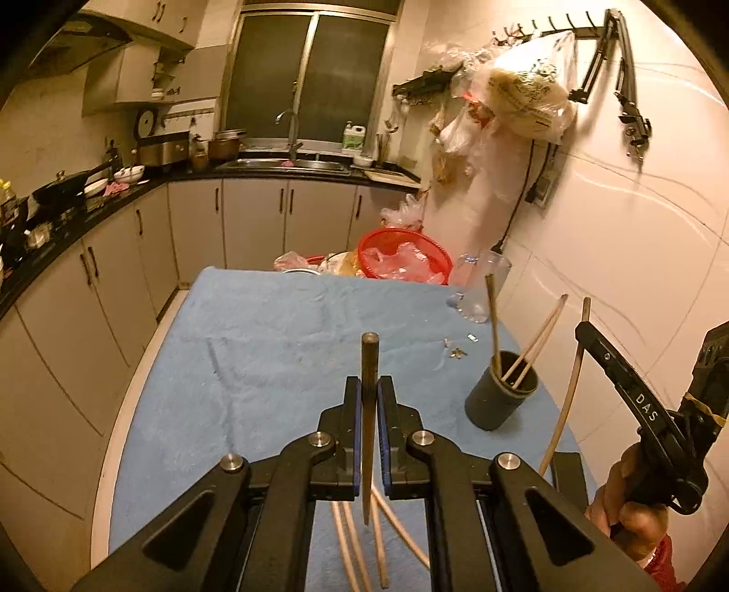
what is distance between the holder at pixel (x=501, y=396) and the blue cloth at pixel (x=273, y=364)
Reply in plain English.

A string stretched from the holder at pixel (x=501, y=396) to the blue cloth at pixel (x=273, y=364) would measure 33cm.

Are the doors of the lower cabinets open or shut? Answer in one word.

Shut

Tell me the distance between the surface at (x=558, y=171) and the red basket at pixel (x=401, y=254). Reply in plain English.

The real-world distance between the surface at (x=558, y=171) and the red basket at pixel (x=401, y=254) is approximately 53cm.

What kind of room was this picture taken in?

It was taken in a kitchen.

Need depth of the blue cloth at pixel (x=273, y=364) from the camera. Reply in plain English.

In this image, the depth of the blue cloth at pixel (x=273, y=364) is roughly 40cm.

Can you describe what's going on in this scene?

A black gripper holds a thin wooden stick upright above a blue-covered table, where more sticks lie and others stand in a dark cup. At the right, a hand holds another black gripper with a stick of its own. Behind the table are pale cabinets, a dark counter with a sink, and plastic bags hanging on the wall.

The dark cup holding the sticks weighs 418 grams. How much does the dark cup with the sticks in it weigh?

The dark cup weighs 418 grams.

